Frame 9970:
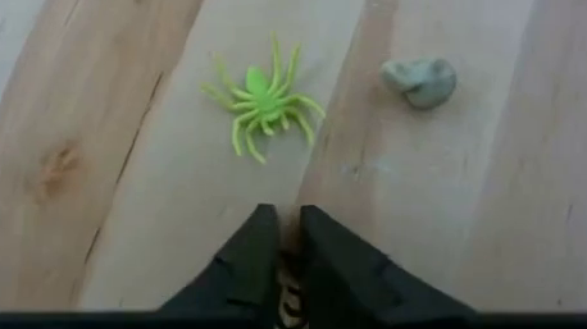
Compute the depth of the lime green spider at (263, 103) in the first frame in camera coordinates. 4 inches.
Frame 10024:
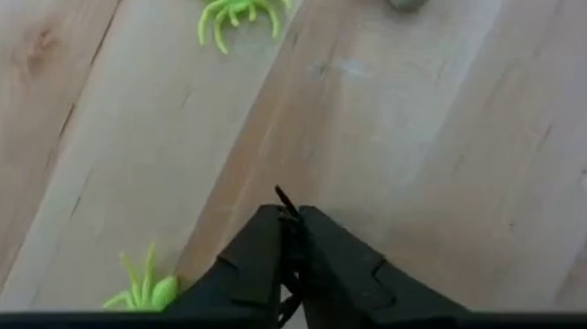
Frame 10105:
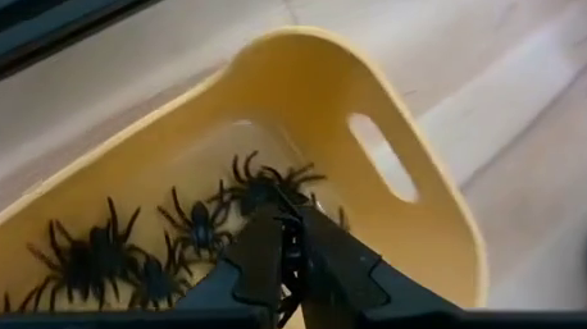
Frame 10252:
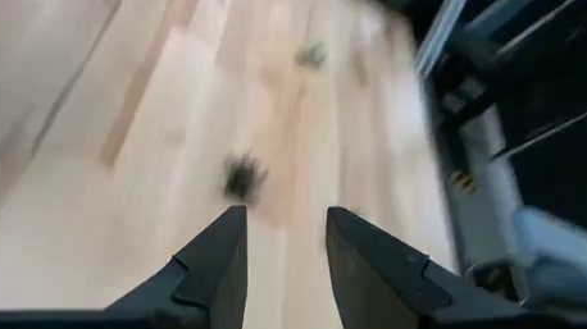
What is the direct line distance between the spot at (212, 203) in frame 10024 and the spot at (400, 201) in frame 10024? 2 inches.
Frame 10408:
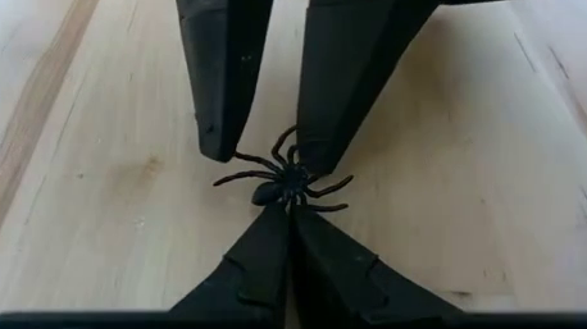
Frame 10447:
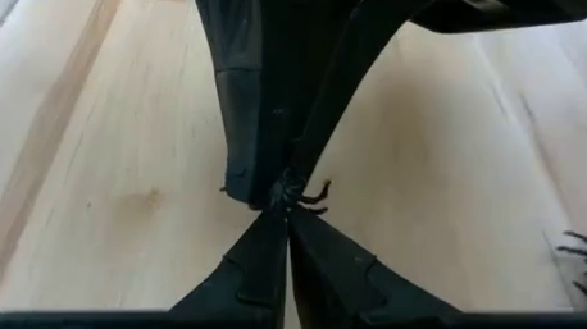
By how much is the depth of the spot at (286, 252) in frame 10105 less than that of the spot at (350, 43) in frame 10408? 1 inch.
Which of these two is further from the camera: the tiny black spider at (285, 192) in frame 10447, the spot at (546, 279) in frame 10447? The spot at (546, 279) in frame 10447.
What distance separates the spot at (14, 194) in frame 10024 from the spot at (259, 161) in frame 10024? 3 inches.
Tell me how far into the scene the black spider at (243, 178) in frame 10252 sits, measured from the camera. 12 inches.
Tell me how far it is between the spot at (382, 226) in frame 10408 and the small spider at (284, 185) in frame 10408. 1 inch.
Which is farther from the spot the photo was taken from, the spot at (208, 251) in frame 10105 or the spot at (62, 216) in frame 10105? The spot at (208, 251) in frame 10105.
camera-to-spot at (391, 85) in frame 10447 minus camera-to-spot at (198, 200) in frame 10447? 2 inches.
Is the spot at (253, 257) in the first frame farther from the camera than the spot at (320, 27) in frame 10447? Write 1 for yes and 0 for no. 0
